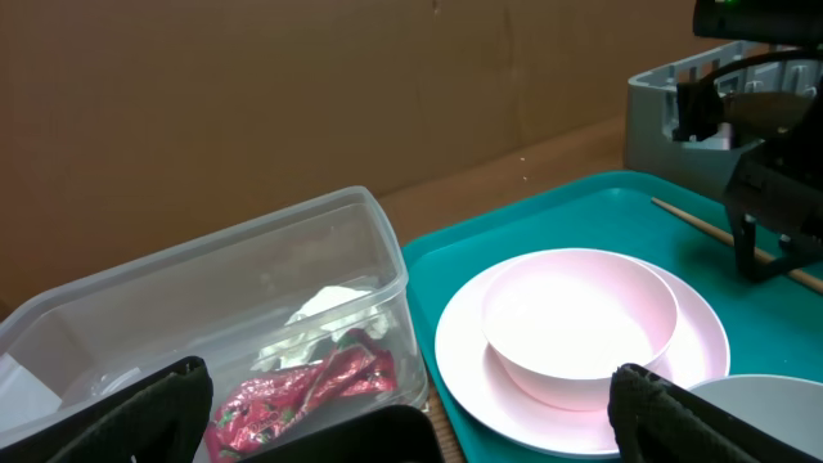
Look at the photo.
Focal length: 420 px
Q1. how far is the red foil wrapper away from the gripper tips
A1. 23.5 cm.

